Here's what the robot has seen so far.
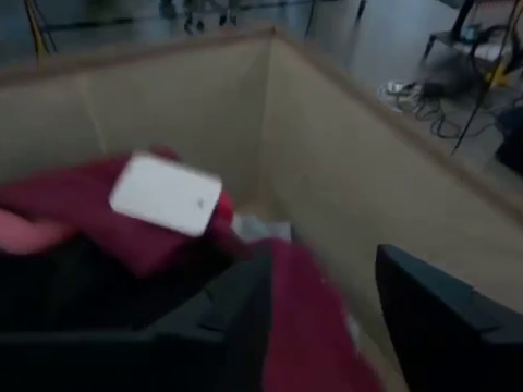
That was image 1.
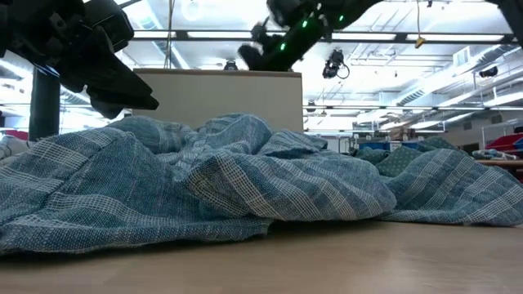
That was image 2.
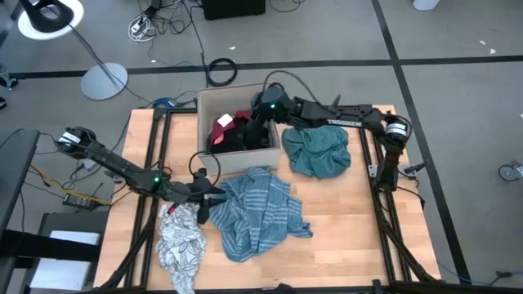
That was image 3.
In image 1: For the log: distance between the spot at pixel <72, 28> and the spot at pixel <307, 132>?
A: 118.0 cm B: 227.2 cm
B
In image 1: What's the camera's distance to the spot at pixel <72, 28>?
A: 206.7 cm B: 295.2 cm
A
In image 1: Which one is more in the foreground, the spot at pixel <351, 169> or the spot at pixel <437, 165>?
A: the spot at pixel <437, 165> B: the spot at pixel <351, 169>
A
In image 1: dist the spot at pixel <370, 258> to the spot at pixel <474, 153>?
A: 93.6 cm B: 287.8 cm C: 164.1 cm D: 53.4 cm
C
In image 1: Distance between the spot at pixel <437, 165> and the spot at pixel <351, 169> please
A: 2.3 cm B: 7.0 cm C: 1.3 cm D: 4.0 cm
B
